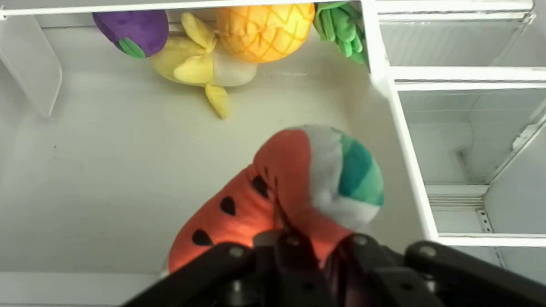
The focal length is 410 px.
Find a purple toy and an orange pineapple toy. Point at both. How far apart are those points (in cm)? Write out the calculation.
Purple toy: at (134, 29), depth ≈ 41.2 cm
Orange pineapple toy: at (264, 30), depth ≈ 38.9 cm
Difference across the image ≈ 12.8 cm
Depth difference = 41.2 - 38.9 = 2.3 cm
Distance = √(difference across the image² + depth difference²) = √(12.8² + 2.3²) = 13.0 cm
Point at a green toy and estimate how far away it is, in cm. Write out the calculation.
Pixel: (336, 22)
Opposite edges: (318, 34), (363, 32)
Size in the image = √((363 - 318)² + (34 - 32)²) = 45 px
Real size ≈ 4.4 cm
Distance = focal length × real size / size in the image = 410 × 4.4 / 45 = 40.1 cm
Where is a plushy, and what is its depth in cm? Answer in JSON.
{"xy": [311, 180], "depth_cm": 13.9}
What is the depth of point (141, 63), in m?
0.551
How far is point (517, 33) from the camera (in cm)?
94.8
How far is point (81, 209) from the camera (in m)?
0.435
